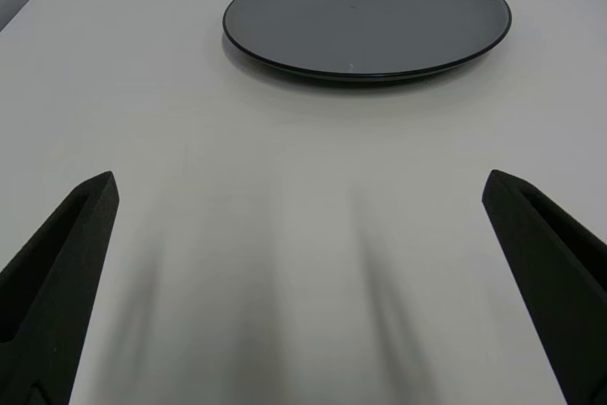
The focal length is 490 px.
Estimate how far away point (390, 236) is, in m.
0.241
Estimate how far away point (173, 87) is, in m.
0.367
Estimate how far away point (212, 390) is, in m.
0.189
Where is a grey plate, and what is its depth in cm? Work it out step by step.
Position in the image: (355, 22)
Opposite edges: (223, 26), (510, 17)
Size in pixels = sqrt((510 - 223)^2 + (26 - 17)^2) = 287 px
Physical size ≈ 22.0 cm
Depth = focal length * physical size / size in pixels = 490 * 22.0 / 287 = 37.6 cm
